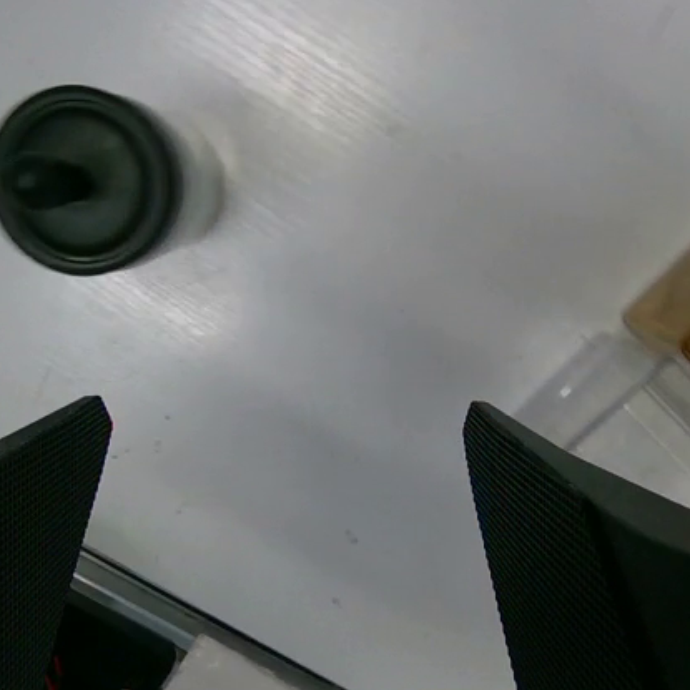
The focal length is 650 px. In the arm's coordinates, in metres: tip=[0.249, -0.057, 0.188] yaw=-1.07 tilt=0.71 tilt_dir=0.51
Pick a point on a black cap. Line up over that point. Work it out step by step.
Black cap: at (83, 175)
Where the gripper would land: (301, 307)
Error right in the image ≈ -0.062 m
Error up in the image ≈ 0.055 m
Image right, in the arm's axes = (cos(yaw), sin(yaw)) = (cos(-1.07), sin(-1.07)) = (0.480, -0.877)
Image up, in the arm's axes = (-sin(yaw), cos(yaw)) = (0.877, 0.480)
Move = error right × image right + error up × image up = -0.062 × (0.480, -0.877) + 0.055 × (0.877, 0.480) = (0.018, 0.081) m
Goal = tip + move = (0.249, -0.057) + (0.018, 0.081) = (0.267, 0.024) m
Distance to move = √(0.018² + 0.081²) = 0.083 m
Already lined up (within 0.02 m)? 0.083 ≥ 0.02, so no
